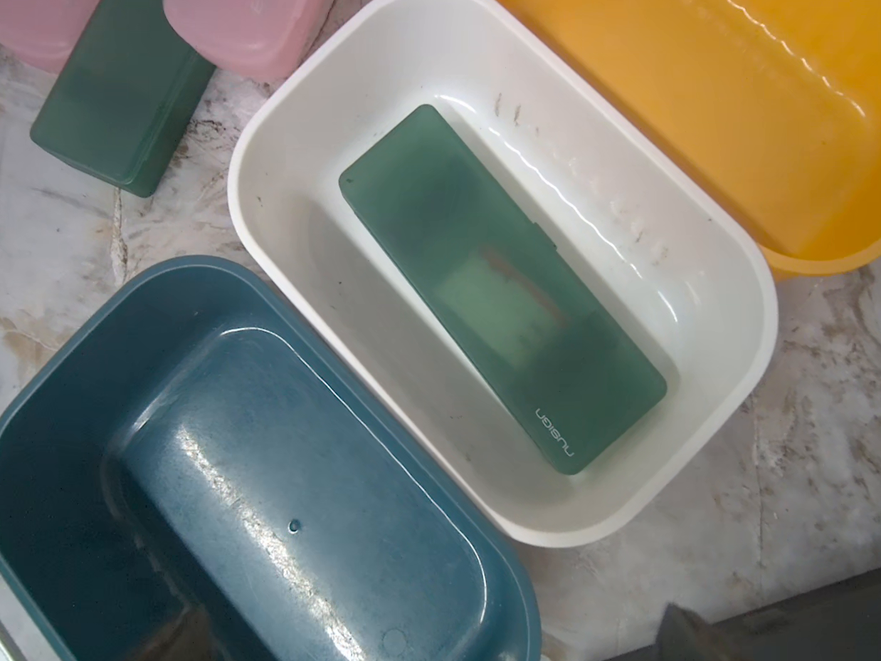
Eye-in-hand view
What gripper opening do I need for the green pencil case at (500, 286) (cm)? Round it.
approximately 7cm
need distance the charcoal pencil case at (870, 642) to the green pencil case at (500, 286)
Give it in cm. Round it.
approximately 23cm
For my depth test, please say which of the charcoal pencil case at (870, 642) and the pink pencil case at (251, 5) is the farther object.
the pink pencil case
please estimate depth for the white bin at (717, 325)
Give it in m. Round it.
approximately 0.23m
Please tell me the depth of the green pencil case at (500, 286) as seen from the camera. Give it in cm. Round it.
approximately 26cm
